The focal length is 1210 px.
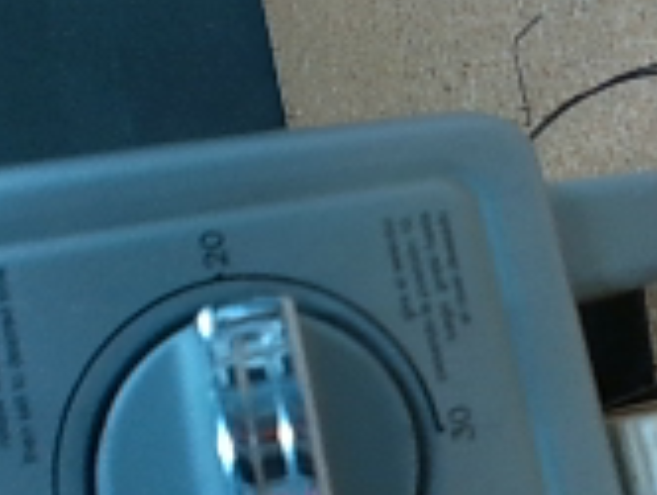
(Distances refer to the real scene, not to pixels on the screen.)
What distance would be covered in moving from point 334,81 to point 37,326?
334 mm

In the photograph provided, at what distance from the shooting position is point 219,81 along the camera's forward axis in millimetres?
531

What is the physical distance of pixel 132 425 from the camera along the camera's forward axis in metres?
0.131

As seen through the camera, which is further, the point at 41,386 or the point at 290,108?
the point at 290,108

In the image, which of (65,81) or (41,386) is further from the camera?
(65,81)

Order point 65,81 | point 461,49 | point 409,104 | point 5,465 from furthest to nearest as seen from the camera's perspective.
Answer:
point 65,81 > point 409,104 > point 461,49 > point 5,465

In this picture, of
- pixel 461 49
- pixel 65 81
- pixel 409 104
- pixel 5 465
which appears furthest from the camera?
pixel 65 81

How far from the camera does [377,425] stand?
5.31 inches

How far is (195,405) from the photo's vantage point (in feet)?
0.427

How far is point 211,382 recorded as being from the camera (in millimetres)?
121

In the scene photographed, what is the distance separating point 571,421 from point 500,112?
19.4cm

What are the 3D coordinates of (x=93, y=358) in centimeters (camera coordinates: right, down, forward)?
(-2.6, 1.2, 13.6)

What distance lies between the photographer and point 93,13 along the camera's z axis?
0.522 m

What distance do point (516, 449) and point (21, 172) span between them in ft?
0.215

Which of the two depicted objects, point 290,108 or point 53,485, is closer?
point 53,485

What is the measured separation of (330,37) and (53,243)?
332 mm

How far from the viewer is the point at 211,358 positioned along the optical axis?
0.121m

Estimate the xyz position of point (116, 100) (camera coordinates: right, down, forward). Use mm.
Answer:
(-89, -62, 516)

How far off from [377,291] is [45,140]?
0.383m

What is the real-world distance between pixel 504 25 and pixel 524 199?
17.9 centimetres

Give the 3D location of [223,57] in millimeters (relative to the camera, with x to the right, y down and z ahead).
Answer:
(-46, -83, 535)

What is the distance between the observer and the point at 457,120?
0.150 meters

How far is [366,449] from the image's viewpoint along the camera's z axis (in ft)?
0.440
